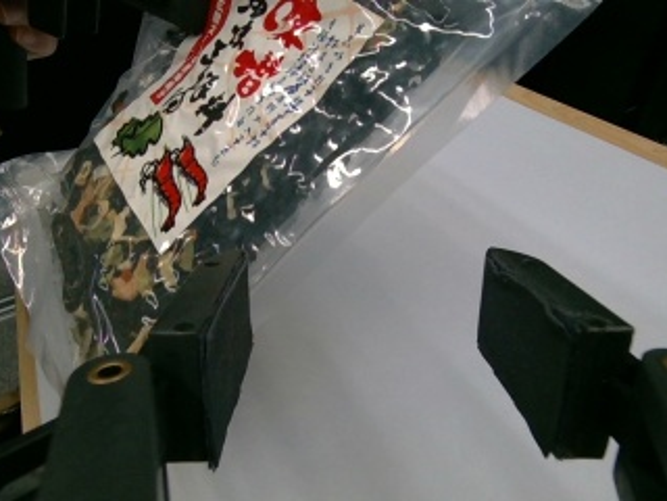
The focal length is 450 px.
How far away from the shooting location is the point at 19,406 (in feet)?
1.034

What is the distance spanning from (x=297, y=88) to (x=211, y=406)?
0.131m

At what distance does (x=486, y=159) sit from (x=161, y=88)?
30.4 cm

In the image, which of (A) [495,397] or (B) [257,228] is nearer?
(B) [257,228]

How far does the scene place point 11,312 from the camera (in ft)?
3.896

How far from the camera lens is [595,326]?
0.069 metres

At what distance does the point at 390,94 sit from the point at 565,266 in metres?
0.225

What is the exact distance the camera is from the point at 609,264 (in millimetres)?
315

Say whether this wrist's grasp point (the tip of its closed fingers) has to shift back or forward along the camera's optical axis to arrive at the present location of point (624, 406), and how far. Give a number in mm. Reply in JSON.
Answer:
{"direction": "back", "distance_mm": 44}

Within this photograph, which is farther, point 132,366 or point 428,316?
point 428,316

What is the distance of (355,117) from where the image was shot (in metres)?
0.155

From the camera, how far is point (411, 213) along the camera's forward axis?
36.3cm

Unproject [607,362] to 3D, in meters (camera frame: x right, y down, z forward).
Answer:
(0.042, 0.017, 0.070)

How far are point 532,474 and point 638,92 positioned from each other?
1.599 meters

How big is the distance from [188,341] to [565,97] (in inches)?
68.25

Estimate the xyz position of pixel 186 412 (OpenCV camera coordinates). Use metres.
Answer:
(-0.023, 0.025, 0.070)

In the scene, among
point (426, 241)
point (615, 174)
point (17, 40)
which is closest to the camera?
point (17, 40)

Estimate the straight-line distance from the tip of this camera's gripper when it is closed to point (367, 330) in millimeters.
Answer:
173

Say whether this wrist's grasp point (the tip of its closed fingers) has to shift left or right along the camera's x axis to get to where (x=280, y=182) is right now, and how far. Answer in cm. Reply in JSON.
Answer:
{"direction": "left", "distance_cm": 2.6}

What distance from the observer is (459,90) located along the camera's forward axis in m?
0.145

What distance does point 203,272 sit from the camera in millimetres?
91

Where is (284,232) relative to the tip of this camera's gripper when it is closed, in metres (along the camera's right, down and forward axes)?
(-0.024, -0.013, 0.042)

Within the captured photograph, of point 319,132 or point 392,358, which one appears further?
point 392,358

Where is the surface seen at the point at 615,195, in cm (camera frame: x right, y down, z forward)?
(23.2, -4.5, 37.3)

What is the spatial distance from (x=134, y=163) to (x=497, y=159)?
326 millimetres

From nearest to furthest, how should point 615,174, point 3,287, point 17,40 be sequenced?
point 17,40
point 615,174
point 3,287

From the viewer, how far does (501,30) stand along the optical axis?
14.3 cm
